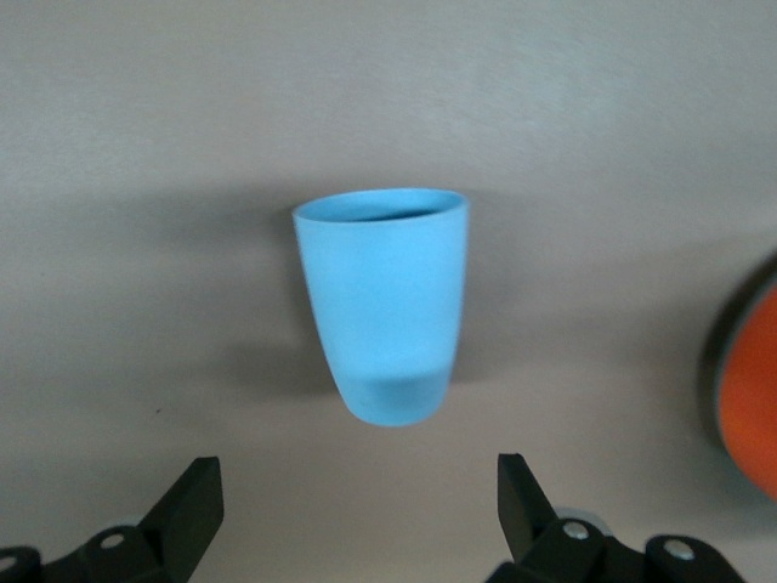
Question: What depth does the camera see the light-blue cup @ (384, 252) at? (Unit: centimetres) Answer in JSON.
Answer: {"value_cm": 19.3}

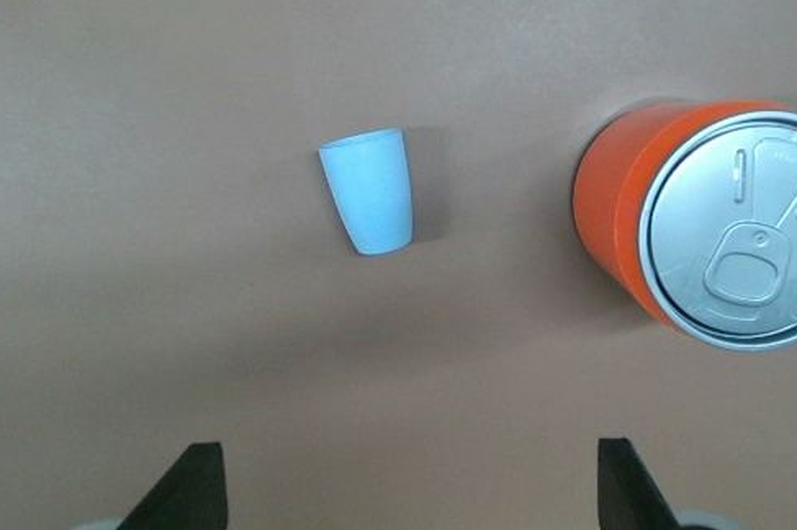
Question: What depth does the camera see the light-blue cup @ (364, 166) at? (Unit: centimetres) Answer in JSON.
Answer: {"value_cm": 56.2}

